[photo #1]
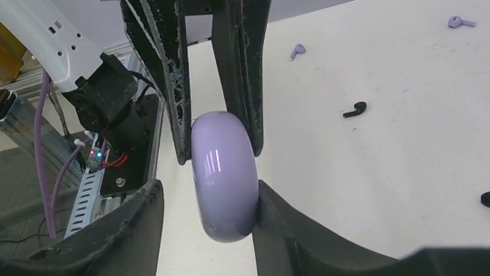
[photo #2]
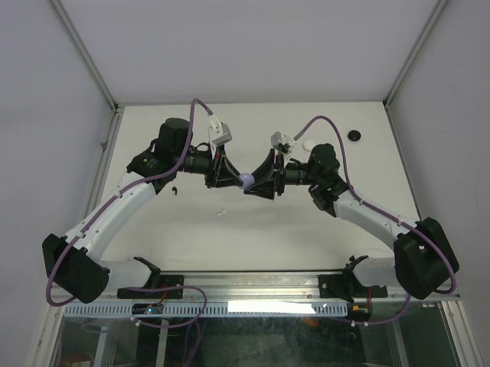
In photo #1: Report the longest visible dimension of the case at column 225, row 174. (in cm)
4.6 cm.
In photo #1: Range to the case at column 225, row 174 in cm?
11.5 cm.
